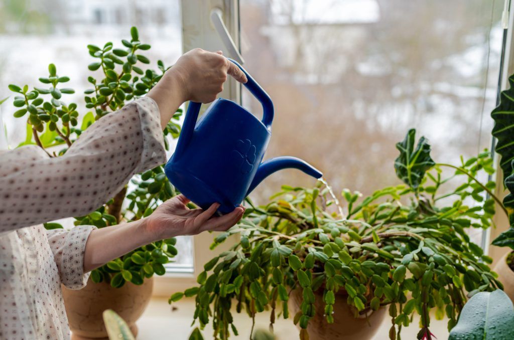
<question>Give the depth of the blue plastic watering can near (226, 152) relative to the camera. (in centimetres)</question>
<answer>119.0 centimetres</answer>
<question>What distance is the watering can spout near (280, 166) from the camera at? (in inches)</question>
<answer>51.9 inches</answer>
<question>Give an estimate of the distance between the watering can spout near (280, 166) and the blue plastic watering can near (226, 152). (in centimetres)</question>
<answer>16.0 centimetres</answer>
